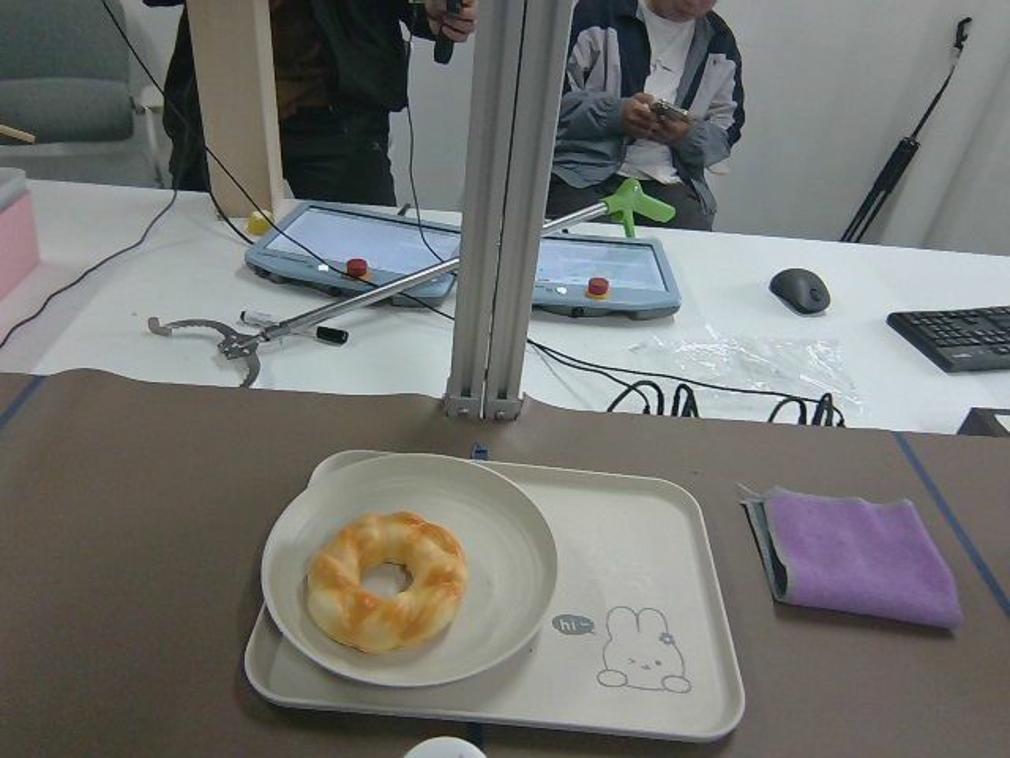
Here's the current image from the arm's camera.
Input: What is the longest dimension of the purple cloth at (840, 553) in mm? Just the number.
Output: 150
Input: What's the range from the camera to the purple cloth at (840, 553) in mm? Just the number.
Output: 558
